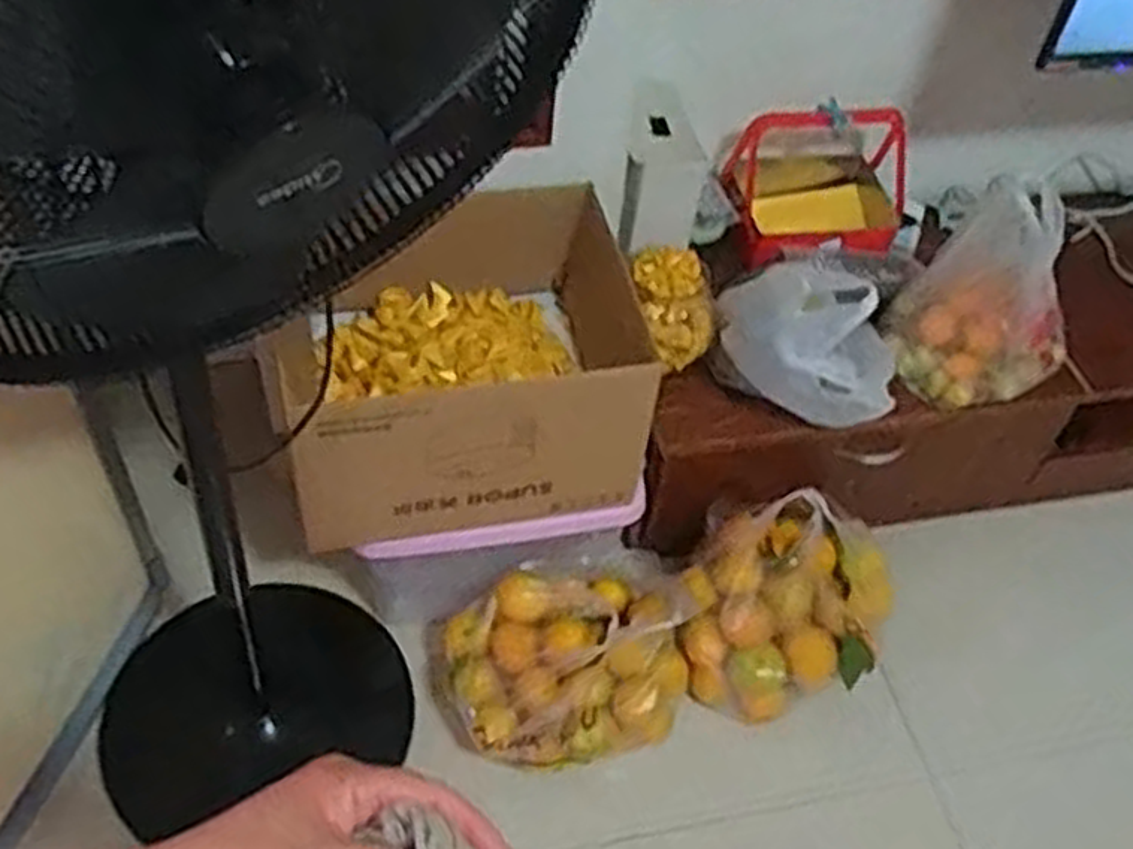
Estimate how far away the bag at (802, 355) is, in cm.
133.3
